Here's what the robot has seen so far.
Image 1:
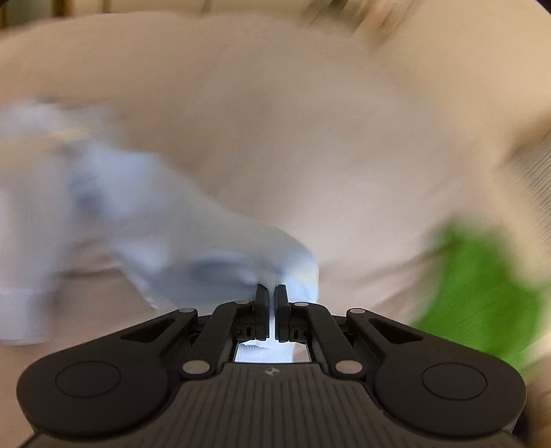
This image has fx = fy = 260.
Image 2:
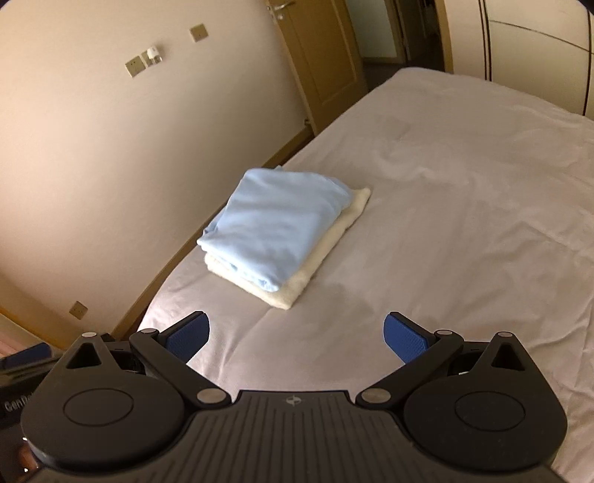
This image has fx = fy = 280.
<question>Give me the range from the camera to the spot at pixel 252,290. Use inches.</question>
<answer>About 19.7 in</answer>
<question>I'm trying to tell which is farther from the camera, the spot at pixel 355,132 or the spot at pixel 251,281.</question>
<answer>The spot at pixel 355,132</answer>
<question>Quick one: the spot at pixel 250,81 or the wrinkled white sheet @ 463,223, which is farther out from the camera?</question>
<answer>The spot at pixel 250,81</answer>
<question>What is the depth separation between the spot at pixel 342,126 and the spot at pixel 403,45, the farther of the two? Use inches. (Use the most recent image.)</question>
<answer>About 44.1 in</answer>
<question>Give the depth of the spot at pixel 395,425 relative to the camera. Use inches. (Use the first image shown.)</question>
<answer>About 1.4 in</answer>
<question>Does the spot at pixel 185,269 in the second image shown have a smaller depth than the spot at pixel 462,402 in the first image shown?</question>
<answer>No</answer>
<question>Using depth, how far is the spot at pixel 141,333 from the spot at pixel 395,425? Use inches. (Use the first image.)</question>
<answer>About 3.1 in</answer>
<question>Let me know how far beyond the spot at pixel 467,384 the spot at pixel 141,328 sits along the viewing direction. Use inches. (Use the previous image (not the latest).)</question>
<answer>About 1.3 in</answer>
